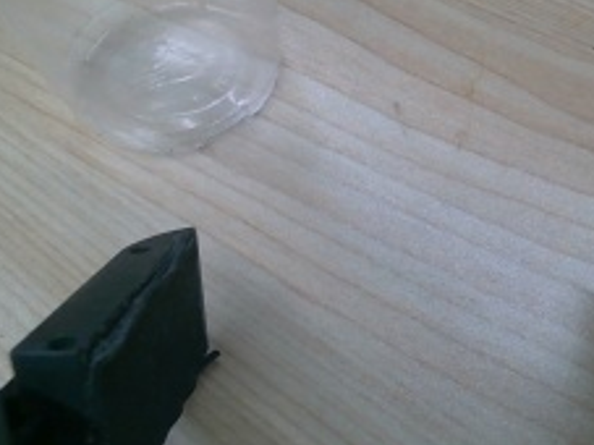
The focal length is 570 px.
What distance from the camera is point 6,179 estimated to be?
0.422ft

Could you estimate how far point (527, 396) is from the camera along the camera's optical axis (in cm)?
9.3

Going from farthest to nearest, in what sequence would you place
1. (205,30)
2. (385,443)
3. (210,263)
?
(205,30) → (210,263) → (385,443)

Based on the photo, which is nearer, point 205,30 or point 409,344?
point 409,344

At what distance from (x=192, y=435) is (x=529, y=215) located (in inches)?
2.94

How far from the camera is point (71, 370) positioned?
59mm

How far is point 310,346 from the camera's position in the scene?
0.103 m

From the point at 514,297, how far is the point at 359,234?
0.032 meters

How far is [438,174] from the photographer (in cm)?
11.7

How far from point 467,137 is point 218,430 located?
0.076 m

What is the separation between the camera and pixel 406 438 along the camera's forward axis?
3.66 inches

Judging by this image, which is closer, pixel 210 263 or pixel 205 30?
pixel 210 263

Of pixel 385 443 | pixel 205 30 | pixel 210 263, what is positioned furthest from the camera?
pixel 205 30

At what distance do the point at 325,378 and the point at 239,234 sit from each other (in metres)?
0.034

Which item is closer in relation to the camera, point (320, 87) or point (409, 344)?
point (409, 344)

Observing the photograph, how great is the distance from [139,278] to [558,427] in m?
0.071

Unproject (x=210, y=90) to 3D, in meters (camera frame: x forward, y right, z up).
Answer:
(0.131, -0.019, 0.030)

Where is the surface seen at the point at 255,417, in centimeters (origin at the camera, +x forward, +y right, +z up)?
(9.8, -0.7, -3.3)

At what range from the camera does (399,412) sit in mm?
95

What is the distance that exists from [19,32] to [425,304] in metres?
0.121

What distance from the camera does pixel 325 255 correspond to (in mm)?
111

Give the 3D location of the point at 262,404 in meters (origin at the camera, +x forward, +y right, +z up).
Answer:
(0.099, -0.005, -0.031)

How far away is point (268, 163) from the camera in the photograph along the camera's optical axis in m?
0.123
